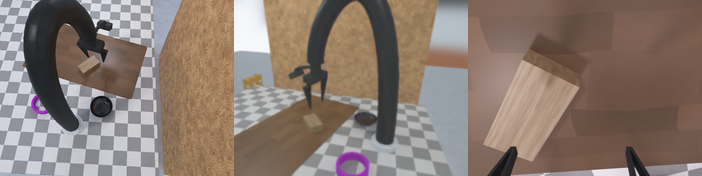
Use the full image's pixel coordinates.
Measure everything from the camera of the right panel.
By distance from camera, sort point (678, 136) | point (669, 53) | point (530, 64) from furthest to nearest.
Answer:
point (678, 136), point (669, 53), point (530, 64)

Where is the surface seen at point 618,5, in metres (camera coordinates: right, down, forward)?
(0.026, -0.064, 0.159)

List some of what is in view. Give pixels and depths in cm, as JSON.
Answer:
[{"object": "block", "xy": [532, 105], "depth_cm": 17.1}]

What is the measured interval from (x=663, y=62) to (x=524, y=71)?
0.12 m

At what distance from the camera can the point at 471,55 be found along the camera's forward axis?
174 mm

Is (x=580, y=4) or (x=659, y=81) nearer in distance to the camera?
(x=580, y=4)

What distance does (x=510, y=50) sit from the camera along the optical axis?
173 mm

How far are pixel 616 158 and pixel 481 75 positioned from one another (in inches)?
6.64

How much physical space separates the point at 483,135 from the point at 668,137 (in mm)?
199

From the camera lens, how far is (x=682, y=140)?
22.9cm

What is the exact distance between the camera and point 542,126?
182mm

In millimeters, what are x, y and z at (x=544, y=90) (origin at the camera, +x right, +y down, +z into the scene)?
(-32, 2, 164)

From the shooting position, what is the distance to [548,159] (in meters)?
0.24

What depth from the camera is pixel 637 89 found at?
0.20 metres

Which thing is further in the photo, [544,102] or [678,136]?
[678,136]

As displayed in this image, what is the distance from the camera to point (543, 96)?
167 millimetres

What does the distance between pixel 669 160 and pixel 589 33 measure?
18.0 centimetres

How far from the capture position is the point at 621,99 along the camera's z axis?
0.658 ft
